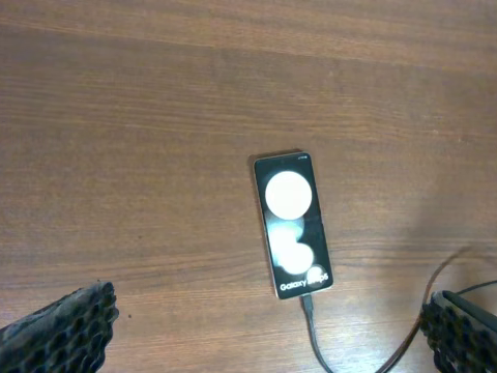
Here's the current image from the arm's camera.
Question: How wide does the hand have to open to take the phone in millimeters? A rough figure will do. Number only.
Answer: 70

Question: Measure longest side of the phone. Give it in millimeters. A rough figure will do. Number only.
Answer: 164

